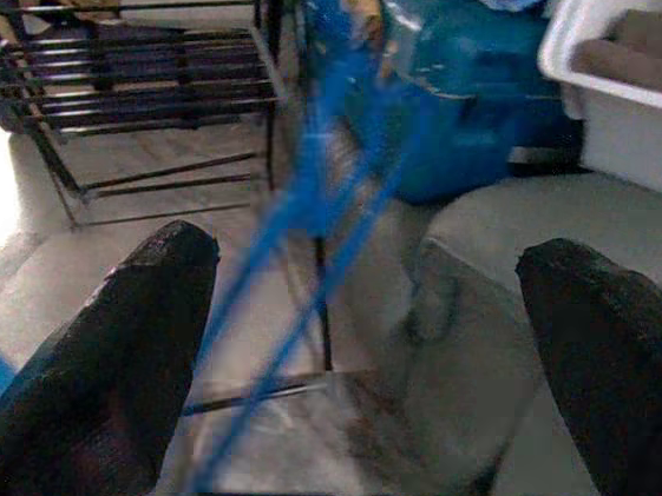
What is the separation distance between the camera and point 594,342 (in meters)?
0.08

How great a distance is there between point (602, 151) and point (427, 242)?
0.24m

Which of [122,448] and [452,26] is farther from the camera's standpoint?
[452,26]

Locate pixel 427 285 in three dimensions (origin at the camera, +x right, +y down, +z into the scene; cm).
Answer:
(12.4, 4.8, 61.2)

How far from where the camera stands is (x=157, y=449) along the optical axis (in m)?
0.07

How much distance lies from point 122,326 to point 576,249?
0.08 m

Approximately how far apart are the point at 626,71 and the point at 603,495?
1.767ft

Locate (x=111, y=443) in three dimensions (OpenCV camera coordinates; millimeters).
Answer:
(-29, 26, 62)

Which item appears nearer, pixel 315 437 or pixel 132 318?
pixel 132 318

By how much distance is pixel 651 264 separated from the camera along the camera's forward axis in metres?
0.44

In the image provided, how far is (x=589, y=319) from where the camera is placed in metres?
0.08

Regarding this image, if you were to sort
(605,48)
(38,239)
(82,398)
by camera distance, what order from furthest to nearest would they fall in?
1. (38,239)
2. (605,48)
3. (82,398)

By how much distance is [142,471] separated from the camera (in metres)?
0.07

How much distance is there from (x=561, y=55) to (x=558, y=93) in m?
0.09

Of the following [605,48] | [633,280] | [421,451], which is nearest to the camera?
[633,280]

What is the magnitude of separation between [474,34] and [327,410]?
73.0 centimetres

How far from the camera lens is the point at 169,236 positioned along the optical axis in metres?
0.09

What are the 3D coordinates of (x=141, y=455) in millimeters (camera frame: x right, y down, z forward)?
(-27, 30, 69)

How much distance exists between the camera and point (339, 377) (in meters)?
1.02

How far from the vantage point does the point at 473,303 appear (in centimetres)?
55.3

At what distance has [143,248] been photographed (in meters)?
0.09

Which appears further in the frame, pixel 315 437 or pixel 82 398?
pixel 315 437

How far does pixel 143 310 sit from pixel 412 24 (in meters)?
0.62
